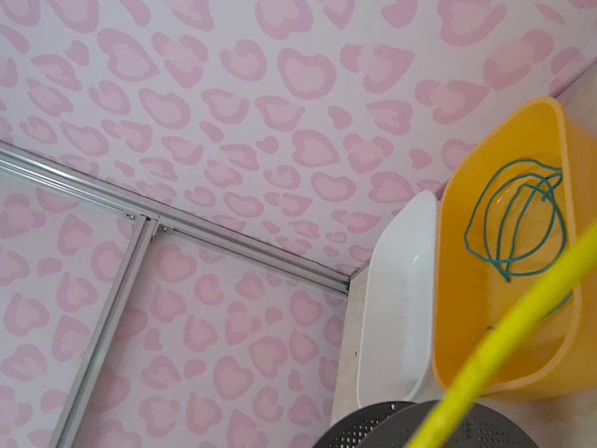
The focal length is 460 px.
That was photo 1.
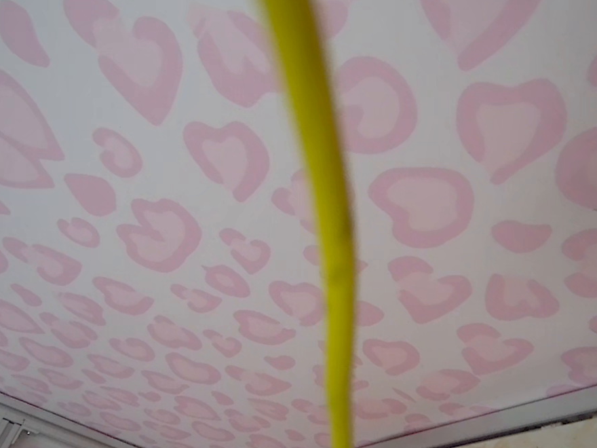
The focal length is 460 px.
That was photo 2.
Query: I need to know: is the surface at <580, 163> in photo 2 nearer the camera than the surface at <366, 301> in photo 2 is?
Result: Yes.
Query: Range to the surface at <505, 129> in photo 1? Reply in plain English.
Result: I'd say 44.0 cm.
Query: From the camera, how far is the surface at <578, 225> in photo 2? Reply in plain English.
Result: It's roughly 29.0 cm from the lens.
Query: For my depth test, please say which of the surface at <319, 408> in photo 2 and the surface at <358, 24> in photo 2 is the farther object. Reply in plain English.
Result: The surface at <319, 408> in photo 2 is deeper.
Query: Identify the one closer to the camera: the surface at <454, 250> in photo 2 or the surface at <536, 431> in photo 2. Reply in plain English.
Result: Should be the surface at <454, 250> in photo 2.
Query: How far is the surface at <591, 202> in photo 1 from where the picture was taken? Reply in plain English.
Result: Around 33.4 cm.
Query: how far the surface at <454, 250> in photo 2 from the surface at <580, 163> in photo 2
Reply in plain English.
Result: Roughly 10.0 cm.
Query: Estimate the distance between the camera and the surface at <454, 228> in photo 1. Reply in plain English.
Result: 48.6 cm or so.
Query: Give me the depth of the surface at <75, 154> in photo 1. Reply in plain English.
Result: Around 80.5 cm.
